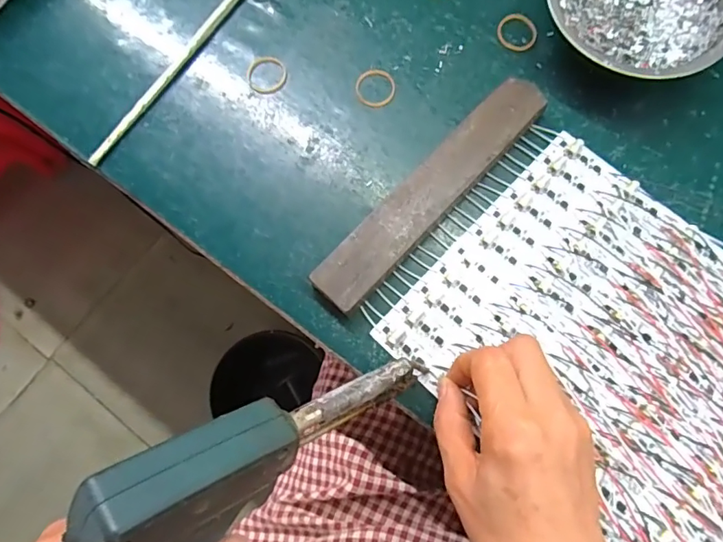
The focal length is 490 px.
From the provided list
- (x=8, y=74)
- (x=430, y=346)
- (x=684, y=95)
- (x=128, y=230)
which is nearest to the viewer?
(x=430, y=346)

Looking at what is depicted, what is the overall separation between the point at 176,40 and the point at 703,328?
1.353ft

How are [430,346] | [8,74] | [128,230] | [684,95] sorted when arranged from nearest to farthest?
[430,346], [684,95], [8,74], [128,230]

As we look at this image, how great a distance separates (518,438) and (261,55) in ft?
1.031

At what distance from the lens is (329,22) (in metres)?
0.372

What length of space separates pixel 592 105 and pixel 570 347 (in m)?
0.175

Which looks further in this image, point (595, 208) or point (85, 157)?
point (85, 157)

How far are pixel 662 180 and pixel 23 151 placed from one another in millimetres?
1137

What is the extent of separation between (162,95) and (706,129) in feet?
1.276

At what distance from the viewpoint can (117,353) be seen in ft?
3.561

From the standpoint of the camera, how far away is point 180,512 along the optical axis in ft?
0.603

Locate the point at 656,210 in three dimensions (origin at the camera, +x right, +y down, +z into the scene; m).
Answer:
(0.197, -0.040, 0.319)

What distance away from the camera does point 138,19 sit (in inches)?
14.87

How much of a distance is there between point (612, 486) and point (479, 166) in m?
0.208

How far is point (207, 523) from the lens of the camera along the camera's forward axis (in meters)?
0.202

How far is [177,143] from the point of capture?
1.168 ft

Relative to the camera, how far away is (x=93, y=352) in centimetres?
107.7

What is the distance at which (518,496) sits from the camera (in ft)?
0.711

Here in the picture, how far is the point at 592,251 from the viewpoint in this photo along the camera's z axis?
1.027 ft

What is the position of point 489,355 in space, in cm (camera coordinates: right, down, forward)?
(6.7, 4.4, 25.1)

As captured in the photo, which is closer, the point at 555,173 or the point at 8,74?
the point at 555,173

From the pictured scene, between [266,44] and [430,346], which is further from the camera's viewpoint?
[266,44]

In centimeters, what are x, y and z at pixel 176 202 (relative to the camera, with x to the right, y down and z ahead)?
(-12.6, -4.7, 34.4)
